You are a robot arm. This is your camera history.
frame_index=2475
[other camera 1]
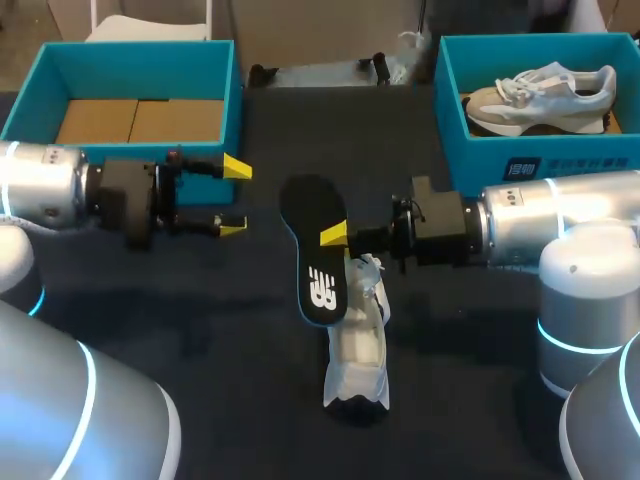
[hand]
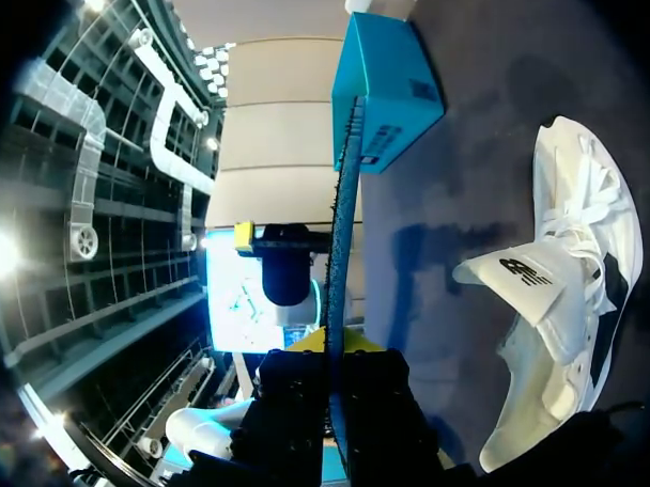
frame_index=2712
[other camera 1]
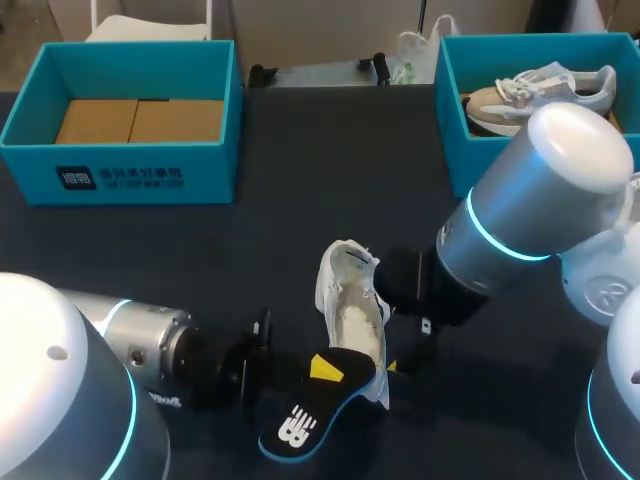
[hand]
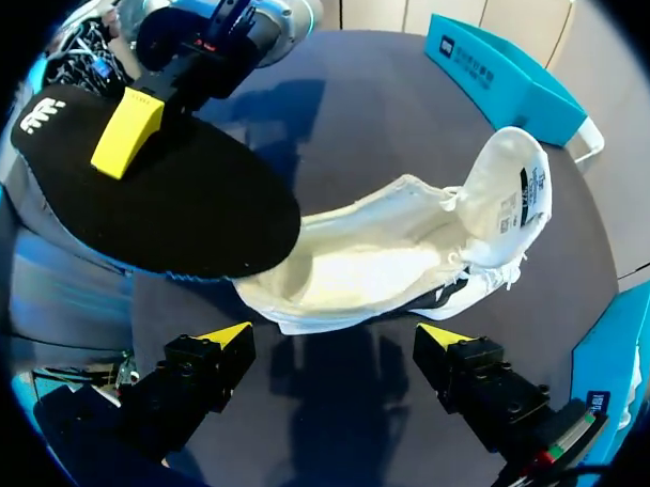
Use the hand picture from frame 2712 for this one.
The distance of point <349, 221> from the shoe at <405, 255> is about 0.08 m.
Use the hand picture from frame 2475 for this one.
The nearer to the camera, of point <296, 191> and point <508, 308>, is point <508, 308>.
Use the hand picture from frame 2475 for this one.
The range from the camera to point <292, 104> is 2.13 m.
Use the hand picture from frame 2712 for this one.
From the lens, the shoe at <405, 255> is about 0.21 m away.
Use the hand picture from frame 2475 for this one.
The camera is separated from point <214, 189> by 1.97 m.
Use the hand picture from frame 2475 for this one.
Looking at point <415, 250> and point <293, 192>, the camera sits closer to point <415, 250>.
